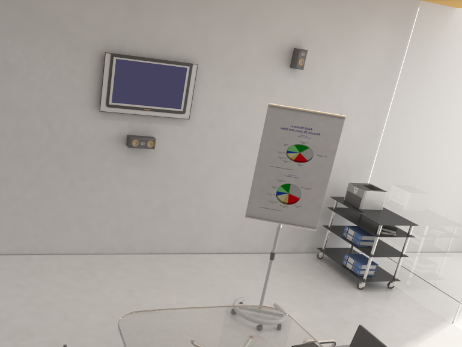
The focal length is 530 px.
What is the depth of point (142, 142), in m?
5.749
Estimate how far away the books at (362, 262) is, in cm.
653.2
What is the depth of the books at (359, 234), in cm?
655.1
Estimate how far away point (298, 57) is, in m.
5.969
